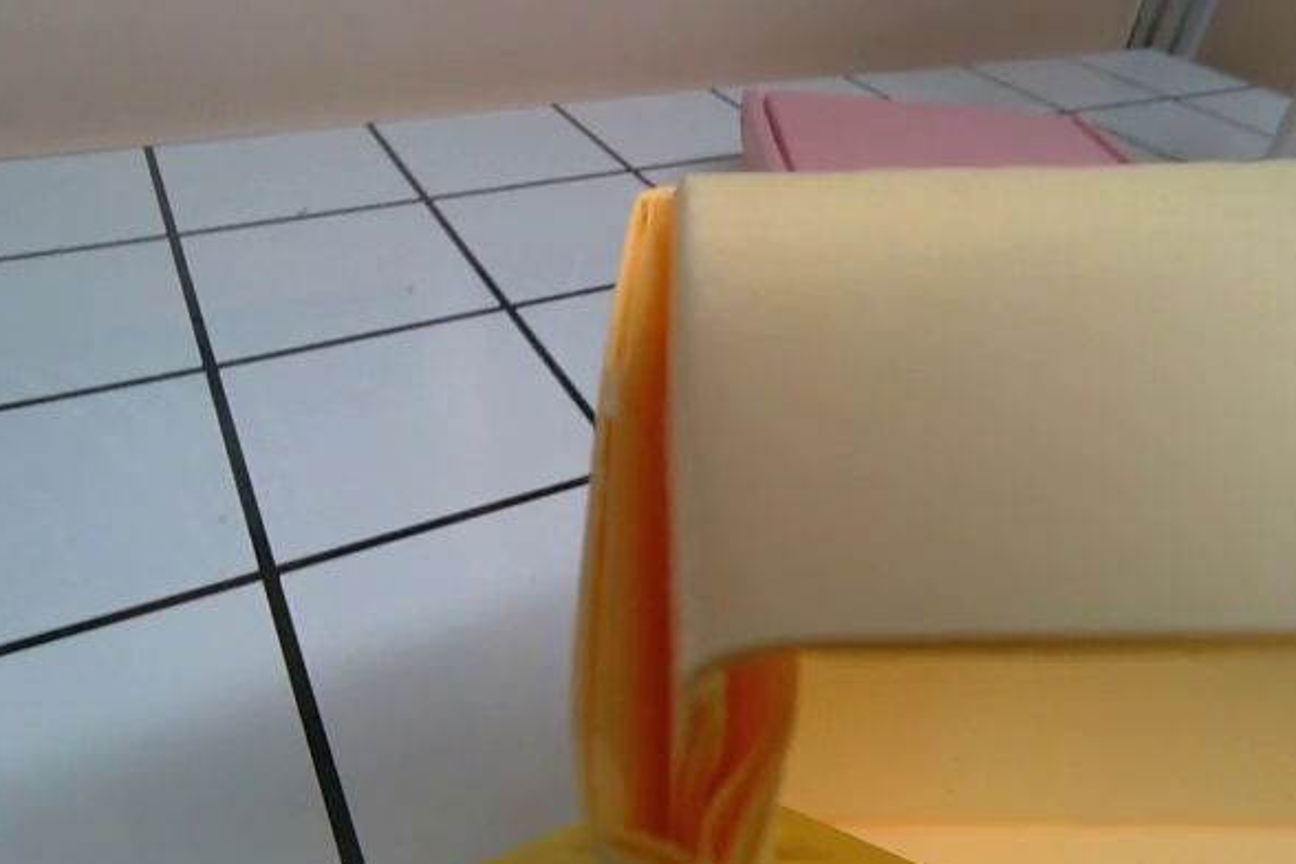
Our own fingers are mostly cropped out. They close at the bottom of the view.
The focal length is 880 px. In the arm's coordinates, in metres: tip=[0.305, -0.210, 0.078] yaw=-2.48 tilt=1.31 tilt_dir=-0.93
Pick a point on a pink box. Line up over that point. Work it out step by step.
Pink box: at (794, 128)
Spot straight below the gripper: below the image
Error right in the image ≈ 0.041 m
Error up in the image ≈ 0.322 m
Image right, in the arm's axes = (cos(yaw), sin(yaw)) = (cos(-2.48), sin(-2.48)) = (-0.789, -0.614)
Image up, in the arm's axes = (-sin(yaw), cos(yaw)) = (0.614, -0.789)
Move = error right × image right + error up × image up = 0.041 × (-0.789, -0.614) + 0.322 × (0.614, -0.789) = (0.165, -0.279) m
New position = tip + move = (0.305, -0.210) + (0.165, -0.279) = (0.470, -0.489) m
Distance to move = √(0.165² + (-0.279)²) = 0.324 m
Lined up before moving (within 0.02 m)? 0.324 ≥ 0.02, so no
